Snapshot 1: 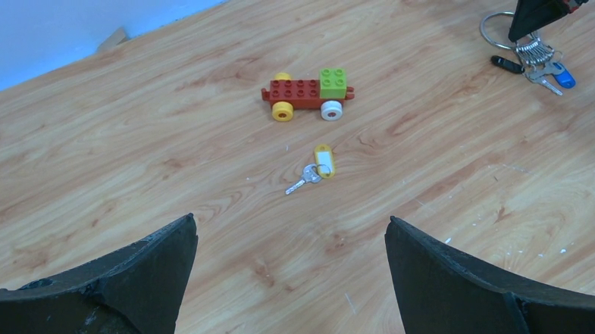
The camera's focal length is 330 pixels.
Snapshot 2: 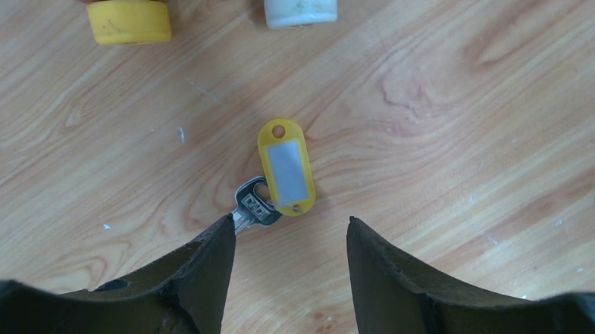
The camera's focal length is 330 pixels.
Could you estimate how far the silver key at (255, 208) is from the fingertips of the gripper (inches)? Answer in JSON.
{"result_in": 0.9}
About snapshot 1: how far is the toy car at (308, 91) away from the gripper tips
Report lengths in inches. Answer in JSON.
{"result_in": 12.0}
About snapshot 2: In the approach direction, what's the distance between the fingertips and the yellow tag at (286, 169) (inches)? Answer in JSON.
{"result_in": 0.9}
